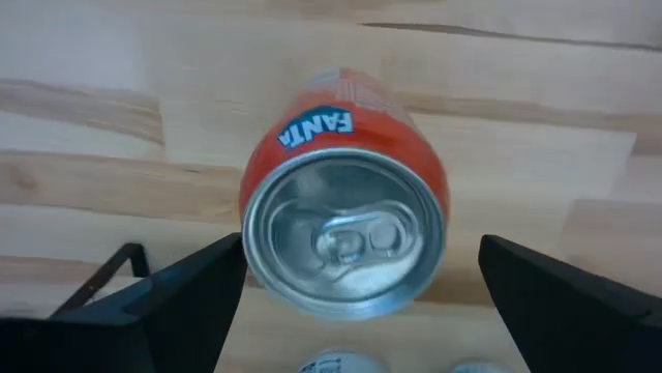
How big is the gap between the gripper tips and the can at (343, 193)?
28 mm

